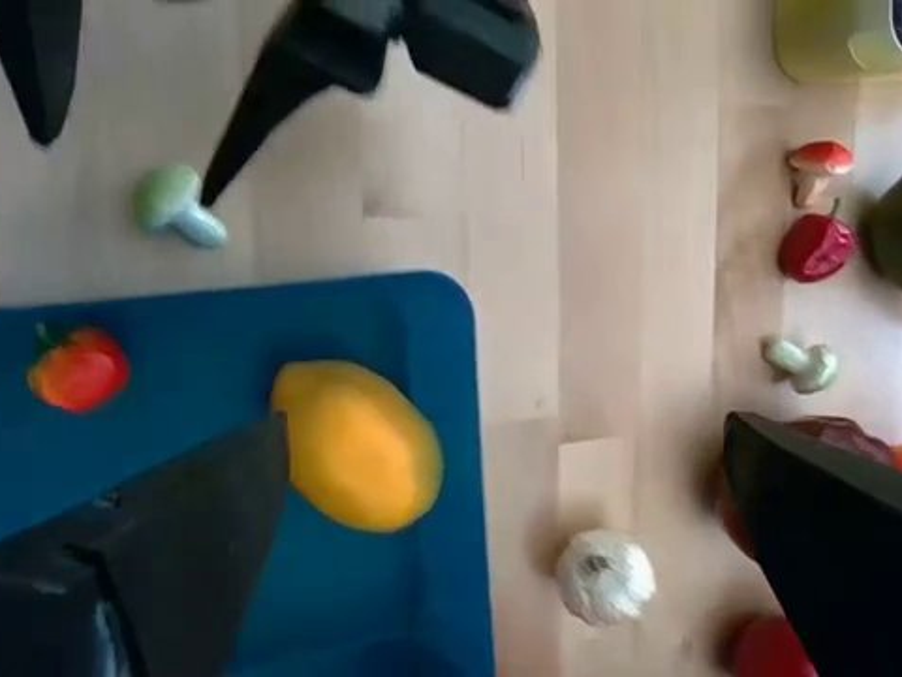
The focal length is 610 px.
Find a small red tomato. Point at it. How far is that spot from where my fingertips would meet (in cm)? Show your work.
Where the fingertips would meet: at (511, 442), depth ≈ 10.9 cm
Small red tomato: at (76, 367), depth ≈ 22.0 cm
Ahead = object depth − fingertip depth = 22.0 − 10.9 = 11.1 cm
Right of the fingertips ≈ -14.7 cm
Down from the fingertips ≈ -0.8 cm
Total distance = √(ahead² + right² + down²) = √(11.1² + (-14.7)² + (-0.8)²) = 18.4 cm
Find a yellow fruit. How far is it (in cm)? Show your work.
Pixel: (354, 446)
Edge pixels: (340, 362), (382, 531)
Span in the image = √((382 − 340)² + (531 − 362)²) = 174 px
Real span ≈ 6.7 cm
Depth = focal length × real span / span in the image = 610 × 6.7 / 174 = 23.5 cm
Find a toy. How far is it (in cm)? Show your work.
Pixel: (175, 204)
Edge pixels: (180, 166), (180, 236)
Span in the image = 236 − 166 = 70 px
Real span ≈ 2.6 cm
Depth = focal length × real span / span in the image = 610 × 2.6 / 70 = 22.7 cm
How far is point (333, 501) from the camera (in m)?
0.232
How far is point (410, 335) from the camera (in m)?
0.281
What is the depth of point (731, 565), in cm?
35.4
